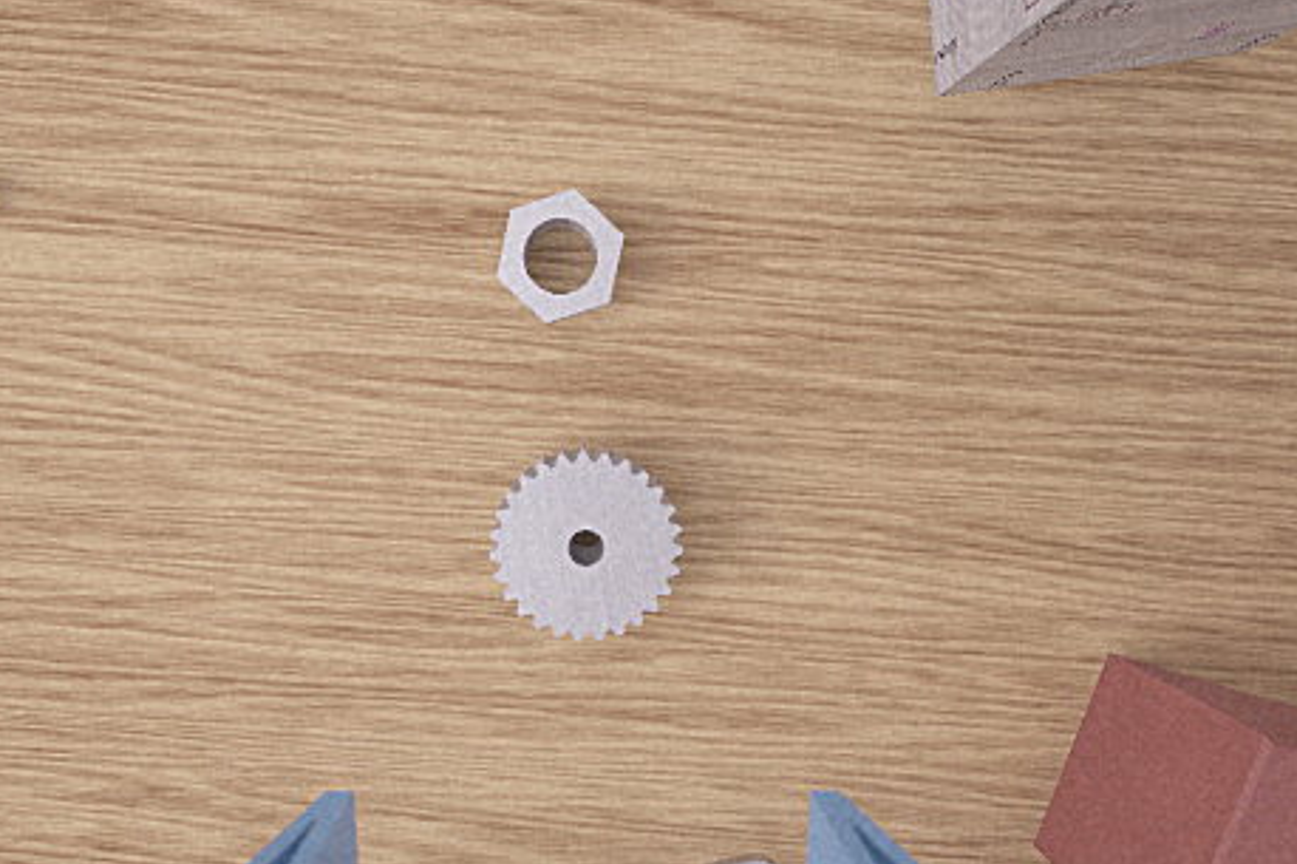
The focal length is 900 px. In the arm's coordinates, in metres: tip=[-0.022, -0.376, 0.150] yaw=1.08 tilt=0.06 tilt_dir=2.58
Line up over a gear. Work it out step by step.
Gear: pixel (584, 576)
Going straight down, the gripper lands at: (580, 635)
Gap right in the image ≈ 0.001 m
Gap up in the image ≈ 0.014 m
Image right, in the arm's axes = (cos(yaw), sin(yaw)) = (cos(1.08), sin(1.08)) = (0.471, 0.882)
Image up, in the arm's axes = (-sin(yaw), cos(yaw)) = (-0.882, 0.471)
Move = gap right × image right + gap up × image up = 0.001 × (0.471, 0.882) + 0.014 × (-0.882, 0.471) = (-0.012, 0.007) m
New position = tip + move = (-0.022, -0.376) + (-0.012, 0.007) = (-0.034, -0.369) m
Distance to move = √((-0.012)² + 0.007²) = 0.014 m
Lined up before moving (within 0.02 m)? 0.014 < 0.02, so yes
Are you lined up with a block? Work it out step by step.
Block: pixel (1221, 839)
Going straight down, the gripper lands at: (580, 635)
Gap right in the image ≈ 0.126 m
Gap up in the image ≈ -0.032 m
Image right, in the arm's axes = (cos(yaw), sin(yaw)) = (cos(1.08), sin(1.08)) = (0.471, 0.882)
Image up, in the arm's axes = (-sin(yaw), cos(yaw)) = (-0.882, 0.471)
Move = gap right × image right + gap up × image up = 0.126 × (0.471, 0.882) + (-0.032) × (-0.882, 0.471) = (0.088, 0.096) m
New position = tip + move = (-0.022, -0.376) + (0.088, 0.096) = (0.066, -0.280) m
Distance to move = √(0.088² + 0.096²) = 0.130 m
Lined up (within 0.02 m)? 0.130 ≥ 0.02, so no
